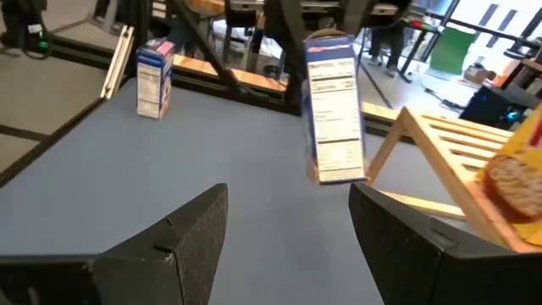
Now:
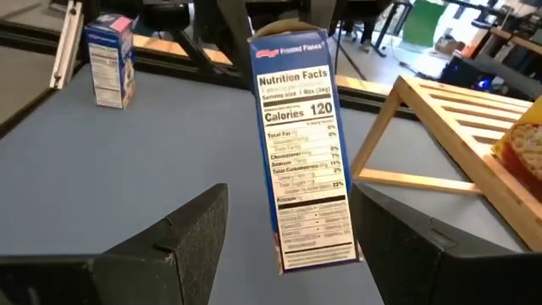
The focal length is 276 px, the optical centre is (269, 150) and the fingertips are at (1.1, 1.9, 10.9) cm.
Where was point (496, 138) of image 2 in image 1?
[484, 167]
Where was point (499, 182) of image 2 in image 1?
[475, 204]
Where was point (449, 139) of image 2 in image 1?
[440, 165]
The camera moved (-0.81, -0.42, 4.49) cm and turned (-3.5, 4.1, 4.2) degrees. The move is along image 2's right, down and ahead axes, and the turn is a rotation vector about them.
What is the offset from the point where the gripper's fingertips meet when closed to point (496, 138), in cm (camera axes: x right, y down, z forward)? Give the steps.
Same point in image 1: (484, 167)
Lens distortion: small
With the camera's turn undone = (484, 167) rotated by (3.5, -4.1, -4.2) degrees = (454, 135)
Disparity in x = 454 - 496 = -42 px
Pixels from centre = 454 - 269 = 185 px
Depth = (focal length * move right - pixels from centre * move ahead) / disparity = (276 * (-0.81) - 185 * 4.49) / (-42) = (-223.56 - 830.65) / (-42) = -1054.21 / (-42) = 25.1 cm
Right of the camera ~ 21.0 cm
Down from the camera ~ -1.1 cm
Offset = (right, down, depth) - fingertips = (21.0, -1.1, 25.1) - (1.1, 1.9, 10.9) = (19.9, -3.0, 14.2) cm
Is that point where the fingertips would close? no
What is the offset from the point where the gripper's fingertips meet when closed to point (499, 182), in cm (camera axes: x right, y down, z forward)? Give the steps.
Same point in image 1: (475, 204)
Lens distortion: small
With the camera's turn undone = (475, 204) rotated by (3.5, -4.1, -4.2) degrees = (447, 171)
Disparity in x = 447 - 499 = -52 px
Pixels from centre = 447 - 269 = 178 px
Depth = (focal length * move right - pixels from centre * move ahead) / disparity = (276 * (-0.81) - 178 * 4.49) / (-52) = (-223.56 - 799.22) / (-52) = -1022.78 / (-52) = 19.7 cm
Right of the camera ~ 16.7 cm
Down from the camera ~ 2.3 cm
Offset = (right, down, depth) - fingertips = (16.7, 2.3, 19.7) - (1.1, 1.9, 10.9) = (15.6, 0.4, 8.8) cm
Is that point where the fingertips would close? no
